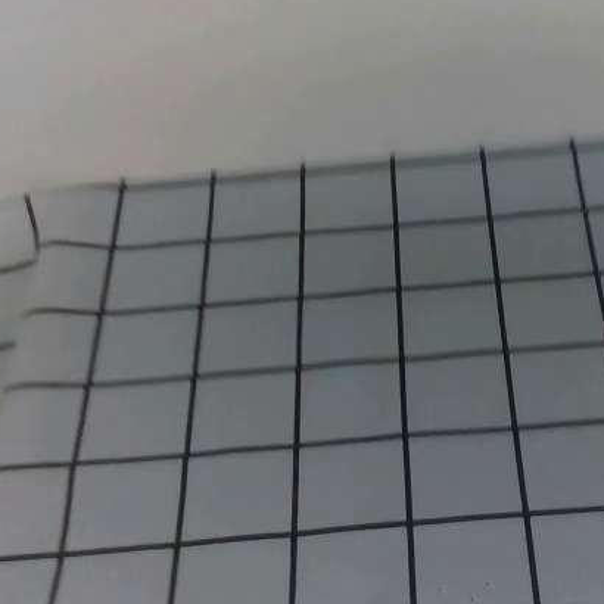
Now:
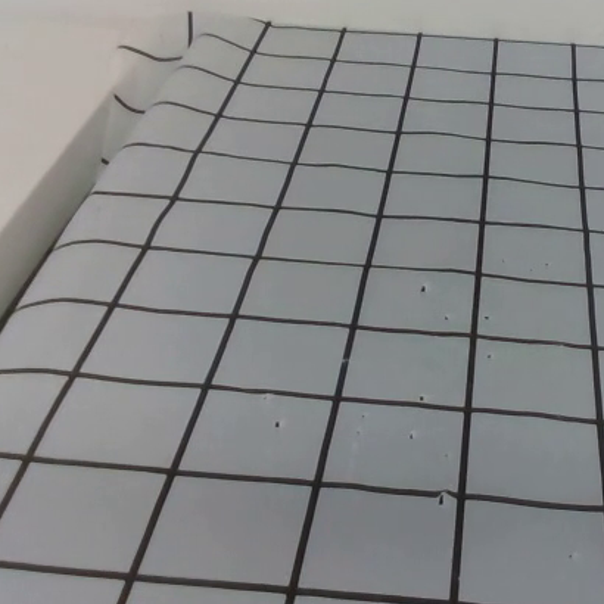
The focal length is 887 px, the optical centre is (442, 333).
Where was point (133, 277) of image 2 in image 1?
out of view
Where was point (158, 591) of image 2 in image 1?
out of view
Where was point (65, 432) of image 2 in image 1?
out of view
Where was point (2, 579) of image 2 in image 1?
out of view
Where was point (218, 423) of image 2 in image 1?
out of view
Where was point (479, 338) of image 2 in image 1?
out of view
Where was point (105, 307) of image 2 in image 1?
out of view
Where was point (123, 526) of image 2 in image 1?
out of view
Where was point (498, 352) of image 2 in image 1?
out of view
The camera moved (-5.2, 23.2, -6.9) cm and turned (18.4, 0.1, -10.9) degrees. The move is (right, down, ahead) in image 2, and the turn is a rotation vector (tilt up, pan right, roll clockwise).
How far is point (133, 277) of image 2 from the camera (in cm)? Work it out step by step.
In image 1: out of view, so can't triangulate
Estimated depth ≈ 35.0 cm
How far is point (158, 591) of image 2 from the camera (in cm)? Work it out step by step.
In image 1: out of view, so can't triangulate
Estimated depth ≈ 24.8 cm
